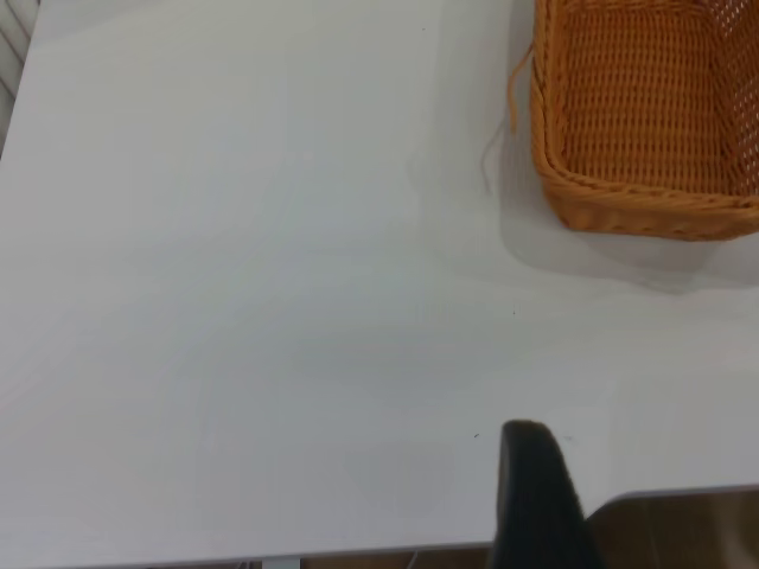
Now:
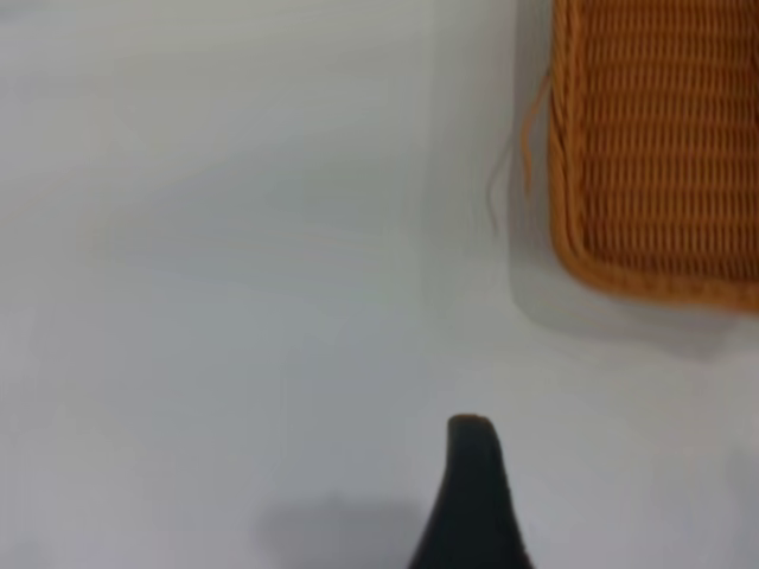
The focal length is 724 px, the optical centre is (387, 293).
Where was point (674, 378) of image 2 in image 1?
[650, 309]
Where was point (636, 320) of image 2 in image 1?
[614, 262]
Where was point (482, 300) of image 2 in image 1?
[476, 245]
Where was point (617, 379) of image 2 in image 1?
[598, 309]
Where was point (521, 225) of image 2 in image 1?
[510, 187]
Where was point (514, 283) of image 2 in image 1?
[504, 232]
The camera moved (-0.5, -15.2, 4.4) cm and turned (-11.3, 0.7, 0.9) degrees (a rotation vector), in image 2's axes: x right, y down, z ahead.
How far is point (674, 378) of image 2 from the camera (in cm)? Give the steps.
Same point in image 1: (650, 309)
Lens distortion: small
With the camera's turn undone = (650, 309) rotated by (11.3, -0.7, -0.9) degrees = (643, 161)
Shift in y = 161 − 378 = -217 px
Pixels from centre = 161 − 293 = -132 px
Depth = (focal length × move down − pixels from centre × move ahead) / shift = (724 × (-15.2) − (-132) × 4.4) / (-217) = (-11004.8 − (-580.8)) / (-217) = -10424 / (-217) = 48.0 cm
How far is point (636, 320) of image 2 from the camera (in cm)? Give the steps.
Same point in image 1: (614, 262)
Lens distortion: small
With the camera's turn undone = (614, 262) rotated by (11.3, -0.7, -0.9) degrees = (609, 113)
Shift in y = 113 − 320 = -207 px
Pixels from centre = 113 − 293 = -180 px
Depth = (focal length × move down − pixels from centre × move ahead) / shift = (724 × (-15.2) − (-180) × 4.4) / (-207) = (-11004.8 − (-792)) / (-207) = -10212.8 / (-207) = 49.3 cm
